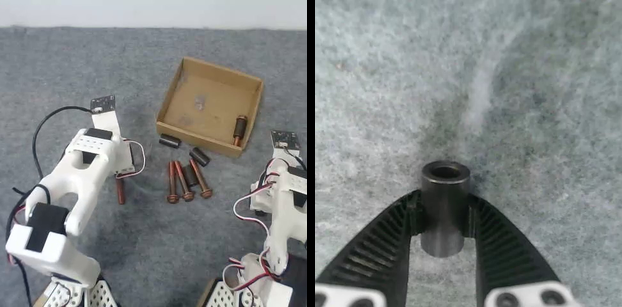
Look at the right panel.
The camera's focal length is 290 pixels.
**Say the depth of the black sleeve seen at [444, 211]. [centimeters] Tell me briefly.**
The black sleeve seen at [444, 211] lies at roughly 10.9 cm from the camera.

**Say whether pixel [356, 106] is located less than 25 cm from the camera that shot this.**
yes

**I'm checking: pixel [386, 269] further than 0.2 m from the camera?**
no

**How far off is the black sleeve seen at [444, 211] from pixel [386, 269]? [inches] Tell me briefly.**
Going straight from pixel [386, 269] to the black sleeve seen at [444, 211] covers 1.2 in.

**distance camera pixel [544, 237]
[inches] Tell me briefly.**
From where the picture was taken, pixel [544, 237] is about 5.3 in away.

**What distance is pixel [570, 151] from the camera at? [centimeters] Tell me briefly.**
In camera coordinates, pixel [570, 151] has a depth of 12.0 cm.

